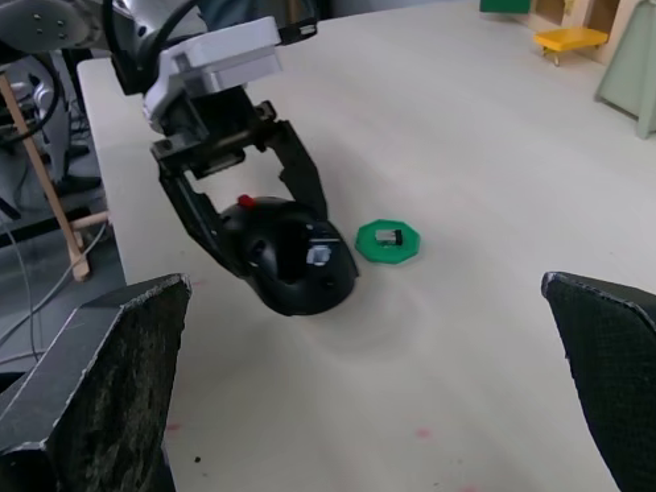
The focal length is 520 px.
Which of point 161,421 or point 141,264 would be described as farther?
point 141,264

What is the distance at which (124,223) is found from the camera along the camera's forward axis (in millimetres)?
416

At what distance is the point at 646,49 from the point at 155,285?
0.526m

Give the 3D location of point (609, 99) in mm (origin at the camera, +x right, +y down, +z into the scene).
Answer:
(283, -148, 518)

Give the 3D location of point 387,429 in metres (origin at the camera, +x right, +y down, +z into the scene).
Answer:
(0.031, 0.095, 0.263)

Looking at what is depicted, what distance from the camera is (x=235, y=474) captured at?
24.8 cm

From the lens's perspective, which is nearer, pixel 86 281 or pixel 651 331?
pixel 651 331

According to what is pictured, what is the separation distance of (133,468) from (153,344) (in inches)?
0.75

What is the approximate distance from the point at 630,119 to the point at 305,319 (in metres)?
0.404

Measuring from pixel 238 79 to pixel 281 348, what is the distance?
155 millimetres

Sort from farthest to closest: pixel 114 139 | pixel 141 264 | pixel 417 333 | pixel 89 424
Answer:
pixel 114 139 → pixel 141 264 → pixel 417 333 → pixel 89 424

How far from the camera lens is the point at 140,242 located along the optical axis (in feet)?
1.292

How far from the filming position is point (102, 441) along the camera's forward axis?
6.4 centimetres

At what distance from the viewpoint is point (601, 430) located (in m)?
0.084

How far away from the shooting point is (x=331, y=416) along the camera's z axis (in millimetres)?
270

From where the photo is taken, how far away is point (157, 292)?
0.277ft

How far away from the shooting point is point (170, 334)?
0.300 ft

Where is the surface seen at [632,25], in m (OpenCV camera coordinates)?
(0.279, -0.202, 0.470)

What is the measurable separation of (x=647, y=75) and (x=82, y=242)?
1.481 m

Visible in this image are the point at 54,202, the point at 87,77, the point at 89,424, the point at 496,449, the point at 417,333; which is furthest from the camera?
the point at 54,202

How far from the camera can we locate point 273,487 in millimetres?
243

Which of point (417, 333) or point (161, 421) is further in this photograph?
point (417, 333)

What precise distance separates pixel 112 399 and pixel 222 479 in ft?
0.669
